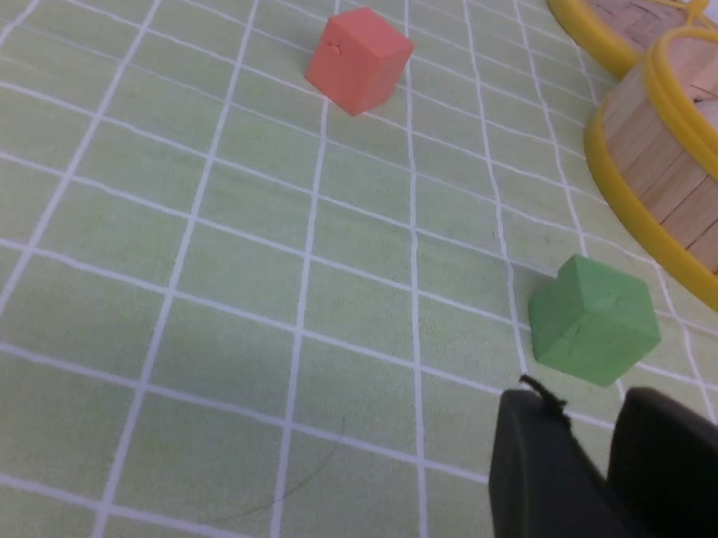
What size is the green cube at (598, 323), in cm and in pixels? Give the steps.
Actual size ≈ 5.3 cm
Edges: (531, 297), (654, 346)
Size in pixels = √((654 - 531)² + (346 - 297)²) = 132 px
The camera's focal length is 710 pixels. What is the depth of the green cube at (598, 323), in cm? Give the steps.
Depth = focal length · actual size / size in pixels = 710 · 5.3 / 132 = 28.5 cm
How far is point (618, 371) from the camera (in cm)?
29.5
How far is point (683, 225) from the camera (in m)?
0.372
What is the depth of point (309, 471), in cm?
22.1
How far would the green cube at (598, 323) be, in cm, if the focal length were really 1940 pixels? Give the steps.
Depth = focal length · actual size / size in pixels = 1940 · 5.3 / 132 = 77.9 cm
